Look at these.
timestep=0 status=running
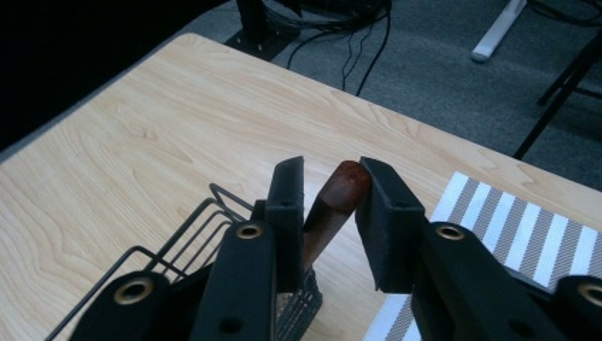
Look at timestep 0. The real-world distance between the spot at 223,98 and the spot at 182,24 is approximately 1.193 metres.
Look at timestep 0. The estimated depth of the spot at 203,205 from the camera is 0.192 metres.
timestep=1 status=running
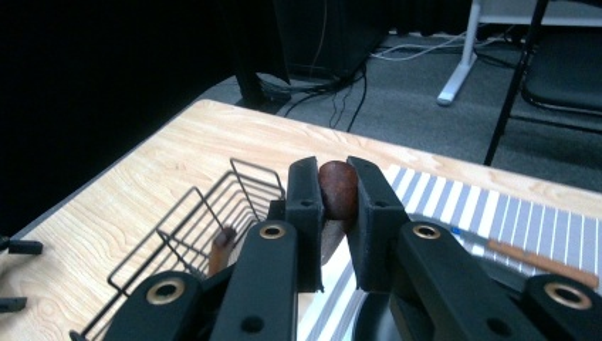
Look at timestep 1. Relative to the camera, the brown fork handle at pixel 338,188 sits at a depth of 0.091 metres.
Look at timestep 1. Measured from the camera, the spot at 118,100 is 1.193 metres away.
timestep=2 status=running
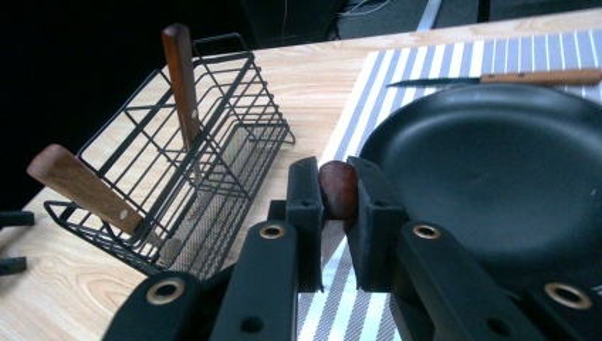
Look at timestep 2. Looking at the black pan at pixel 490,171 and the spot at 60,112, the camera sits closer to the black pan at pixel 490,171.
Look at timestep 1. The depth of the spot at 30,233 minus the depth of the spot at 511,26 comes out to -1.196 metres.
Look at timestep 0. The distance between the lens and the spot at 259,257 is 0.062 metres.
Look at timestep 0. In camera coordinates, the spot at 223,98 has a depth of 0.439 metres.
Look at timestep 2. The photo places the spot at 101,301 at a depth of 0.331 metres.
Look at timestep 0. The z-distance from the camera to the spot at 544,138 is 1.036 metres.
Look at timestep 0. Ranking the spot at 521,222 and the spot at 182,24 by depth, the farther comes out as the spot at 182,24.
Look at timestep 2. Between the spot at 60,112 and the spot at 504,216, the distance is 1.304 metres.
